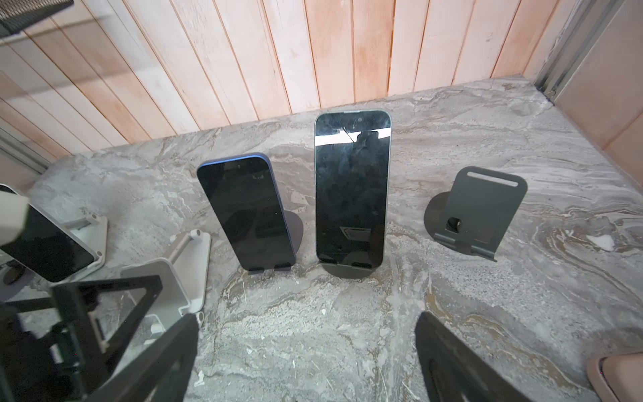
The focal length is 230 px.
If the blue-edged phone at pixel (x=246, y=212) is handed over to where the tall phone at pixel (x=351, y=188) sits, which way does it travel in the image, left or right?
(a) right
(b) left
(a)
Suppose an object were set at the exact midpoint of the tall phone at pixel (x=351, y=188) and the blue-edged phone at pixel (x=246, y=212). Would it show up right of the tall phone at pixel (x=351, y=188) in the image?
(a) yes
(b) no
(b)
